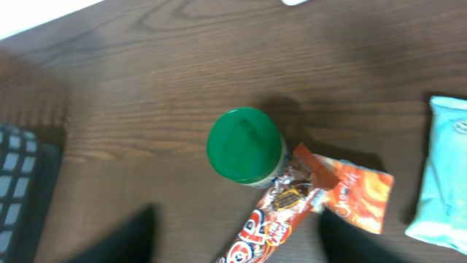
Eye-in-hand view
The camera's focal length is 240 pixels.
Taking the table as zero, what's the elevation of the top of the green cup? 8.4 cm
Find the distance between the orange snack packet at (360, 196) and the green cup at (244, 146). 11.3 cm
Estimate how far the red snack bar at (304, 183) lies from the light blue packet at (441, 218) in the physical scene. 11.0 cm
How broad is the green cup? 7.6 cm
